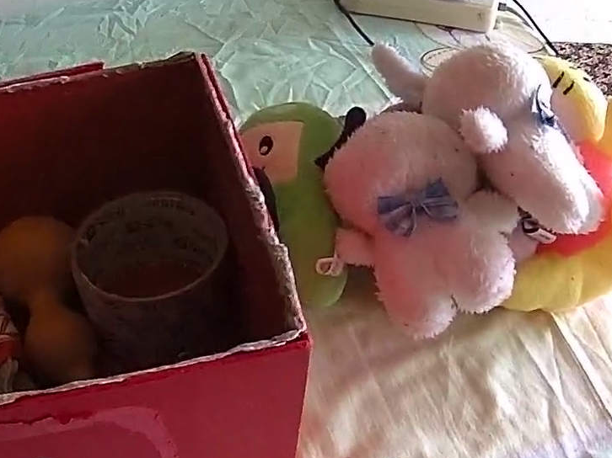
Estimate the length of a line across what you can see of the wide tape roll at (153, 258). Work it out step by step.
True size ≈ 7.0 cm
Edge pixels: (77, 289), (229, 267)
Size in the image = √((229 - 77)² + (289 - 267)²) = 154 px
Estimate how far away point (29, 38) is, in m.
0.549
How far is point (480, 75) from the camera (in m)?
0.267
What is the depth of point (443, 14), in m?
0.515
